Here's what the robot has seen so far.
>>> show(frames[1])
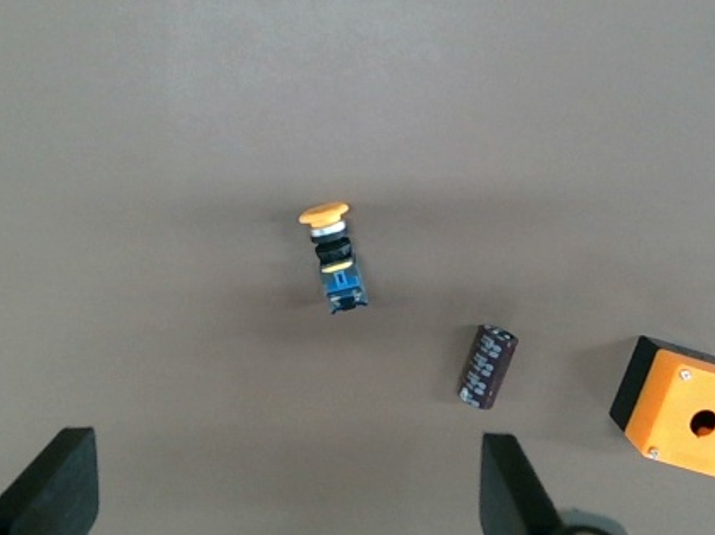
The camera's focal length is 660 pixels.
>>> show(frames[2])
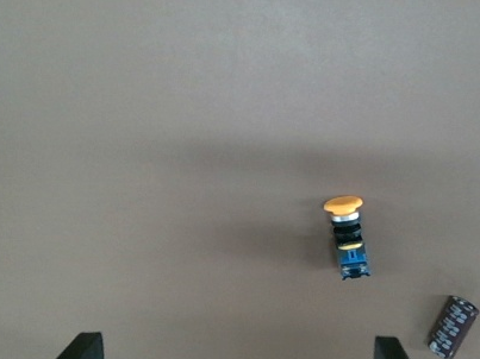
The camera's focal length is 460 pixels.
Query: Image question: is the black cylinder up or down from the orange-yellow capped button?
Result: down
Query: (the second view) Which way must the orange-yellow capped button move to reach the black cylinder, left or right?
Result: right
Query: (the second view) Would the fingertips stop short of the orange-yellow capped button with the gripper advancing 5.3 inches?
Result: yes
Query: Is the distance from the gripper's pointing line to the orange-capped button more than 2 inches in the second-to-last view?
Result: no
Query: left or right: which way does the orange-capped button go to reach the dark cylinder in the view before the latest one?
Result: right
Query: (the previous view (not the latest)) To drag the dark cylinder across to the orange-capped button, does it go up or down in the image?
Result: up
